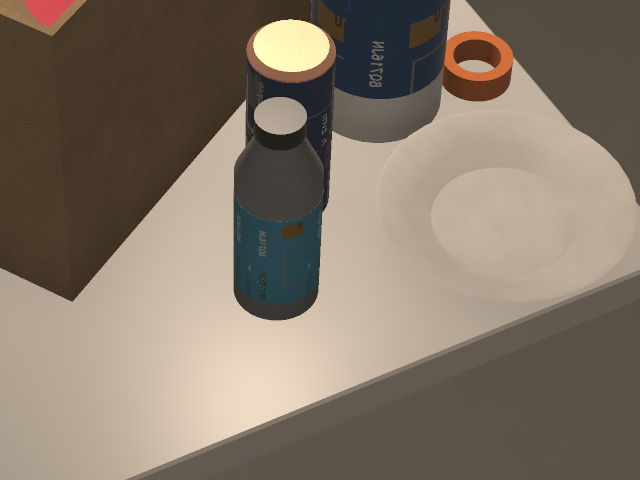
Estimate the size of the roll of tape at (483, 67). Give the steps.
True span ~ 4.4 cm
Edge pixels: (444, 63), (511, 70)
Span in the image = sqrt((511 - 444)**2 + (70 - 63)**2) = 67 px
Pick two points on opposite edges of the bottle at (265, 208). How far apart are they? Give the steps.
True span ~ 5.1 cm
Edge pixels: (234, 208), (321, 209)
Span in the image = sqrt((321 - 234)**2 + (209 - 208)**2) = 87 px
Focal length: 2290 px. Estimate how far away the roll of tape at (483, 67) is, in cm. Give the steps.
Distance from the camera = focal length * true span / span in the image = 2290 * 4.4 / 67 = 150.4 cm
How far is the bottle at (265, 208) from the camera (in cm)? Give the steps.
Distance from the camera = focal length * true span / span in the image = 2290 * 5.1 / 87 = 134.2 cm
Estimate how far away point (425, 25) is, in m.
1.421
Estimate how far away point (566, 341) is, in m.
2.183
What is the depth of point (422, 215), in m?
1.436
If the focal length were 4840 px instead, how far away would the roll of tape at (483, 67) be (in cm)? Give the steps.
Distance from the camera = focal length * true span / span in the image = 4840 * 4.4 / 67 = 317.9 cm
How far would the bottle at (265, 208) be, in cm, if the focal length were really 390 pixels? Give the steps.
Distance from the camera = focal length * true span / span in the image = 390 * 5.1 / 87 = 22.9 cm
